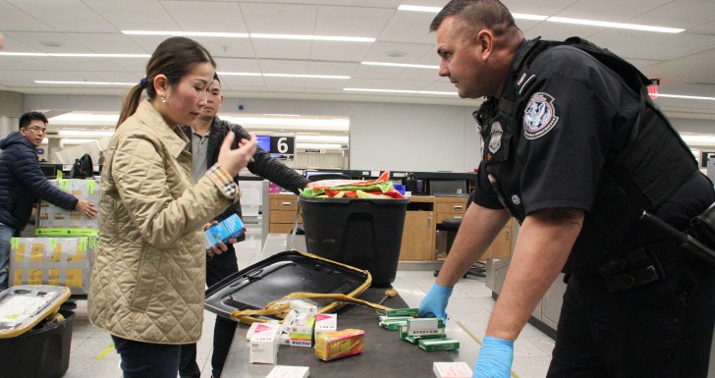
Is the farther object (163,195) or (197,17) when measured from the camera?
(197,17)

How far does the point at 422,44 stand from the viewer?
6.45 meters

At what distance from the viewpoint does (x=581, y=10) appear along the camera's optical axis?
499 cm

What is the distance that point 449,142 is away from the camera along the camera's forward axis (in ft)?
38.3

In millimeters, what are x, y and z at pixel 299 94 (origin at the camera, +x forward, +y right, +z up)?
(10797, -1361, 2195)

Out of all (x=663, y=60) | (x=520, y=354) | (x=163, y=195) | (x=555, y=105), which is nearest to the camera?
(x=555, y=105)

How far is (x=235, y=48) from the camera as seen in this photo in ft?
22.7

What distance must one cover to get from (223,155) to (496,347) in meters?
0.76

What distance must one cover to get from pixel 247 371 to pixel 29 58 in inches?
350

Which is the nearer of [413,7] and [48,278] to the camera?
[48,278]

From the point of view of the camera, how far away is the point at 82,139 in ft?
65.8

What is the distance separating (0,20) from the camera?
228 inches

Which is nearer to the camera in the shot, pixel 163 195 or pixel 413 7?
pixel 163 195

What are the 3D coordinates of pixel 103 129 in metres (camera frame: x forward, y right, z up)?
(15.65, -8.57, 2.02)

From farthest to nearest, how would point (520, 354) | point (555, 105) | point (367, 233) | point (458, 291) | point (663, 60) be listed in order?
point (663, 60), point (458, 291), point (520, 354), point (367, 233), point (555, 105)

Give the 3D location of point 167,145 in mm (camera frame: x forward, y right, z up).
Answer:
(1154, -473, 108)

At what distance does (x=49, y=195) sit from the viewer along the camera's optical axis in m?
3.29

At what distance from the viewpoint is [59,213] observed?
351cm

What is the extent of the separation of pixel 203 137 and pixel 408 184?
377 centimetres

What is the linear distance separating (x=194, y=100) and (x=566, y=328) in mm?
1139

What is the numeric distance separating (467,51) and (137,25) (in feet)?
19.6

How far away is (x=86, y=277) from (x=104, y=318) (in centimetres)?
257

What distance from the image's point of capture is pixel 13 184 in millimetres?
3215
